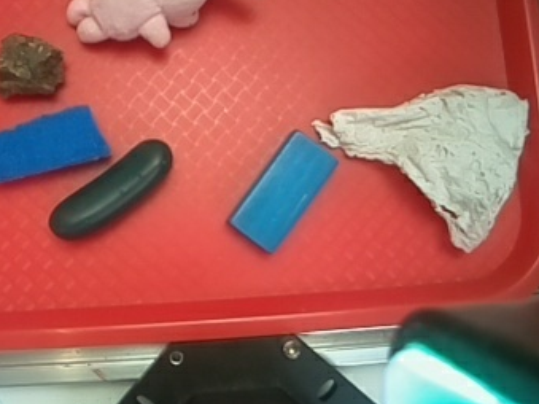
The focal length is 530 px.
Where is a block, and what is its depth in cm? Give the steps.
Position in the image: (282, 191)
Endpoints: (249, 239), (319, 144)
Apparent size = √((319 - 249)² + (239 - 144)²) = 118 px
Physical size ≈ 6.1 cm
Depth = focal length × physical size / apparent size = 530 × 6.1 / 118 = 27.4 cm
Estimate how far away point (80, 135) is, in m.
0.268
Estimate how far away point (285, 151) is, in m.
0.270
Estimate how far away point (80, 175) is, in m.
0.283
